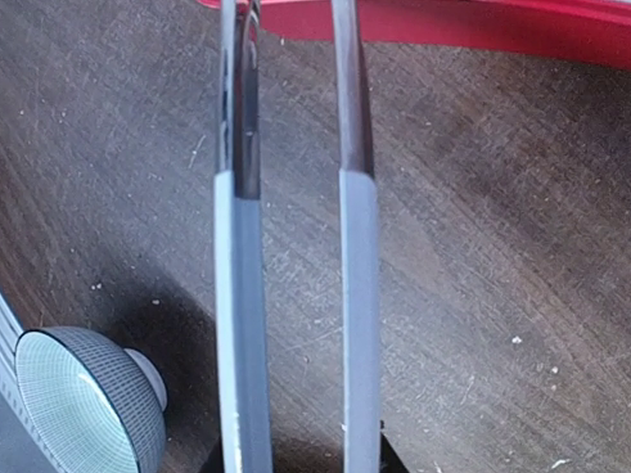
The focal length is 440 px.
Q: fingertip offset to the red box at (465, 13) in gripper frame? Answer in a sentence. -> Relative to the jaws and in their own frame, the red box is 44 mm right, 96 mm up and 53 mm forward.
